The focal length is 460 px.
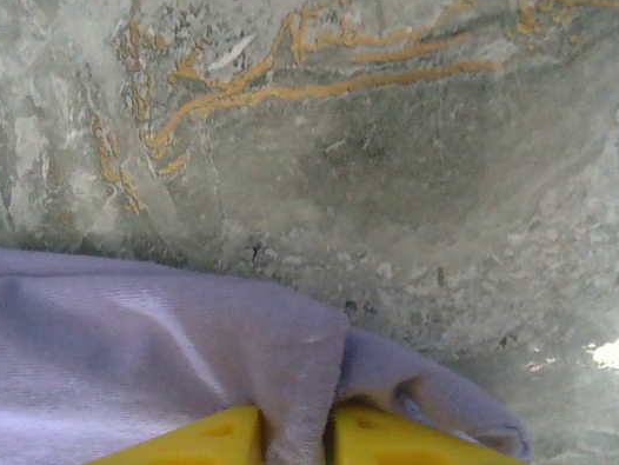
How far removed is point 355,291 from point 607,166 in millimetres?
49

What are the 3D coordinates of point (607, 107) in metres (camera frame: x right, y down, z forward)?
(0.049, -0.021, 0.078)

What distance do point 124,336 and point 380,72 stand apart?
0.072 metres

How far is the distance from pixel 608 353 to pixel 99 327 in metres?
0.101

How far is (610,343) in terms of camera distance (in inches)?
3.40

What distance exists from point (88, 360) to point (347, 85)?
2.99 inches

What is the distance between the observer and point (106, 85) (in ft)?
0.305

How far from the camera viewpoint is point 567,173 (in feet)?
0.267

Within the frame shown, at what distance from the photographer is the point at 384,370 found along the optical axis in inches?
3.23

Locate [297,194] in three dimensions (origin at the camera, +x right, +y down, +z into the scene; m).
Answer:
(-0.002, -0.007, 0.091)

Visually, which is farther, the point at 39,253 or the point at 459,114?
the point at 39,253

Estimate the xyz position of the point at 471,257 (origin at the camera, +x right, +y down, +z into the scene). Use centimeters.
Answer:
(3.0, 0.5, 8.7)

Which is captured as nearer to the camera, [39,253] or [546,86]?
[546,86]

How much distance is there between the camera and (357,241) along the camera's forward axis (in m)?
0.091

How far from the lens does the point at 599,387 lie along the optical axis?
0.088 metres

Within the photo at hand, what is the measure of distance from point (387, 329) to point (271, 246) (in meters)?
0.029

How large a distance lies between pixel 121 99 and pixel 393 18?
55 mm

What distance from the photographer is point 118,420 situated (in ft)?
0.314

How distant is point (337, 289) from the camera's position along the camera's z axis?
94mm

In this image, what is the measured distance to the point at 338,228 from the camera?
9.1 cm
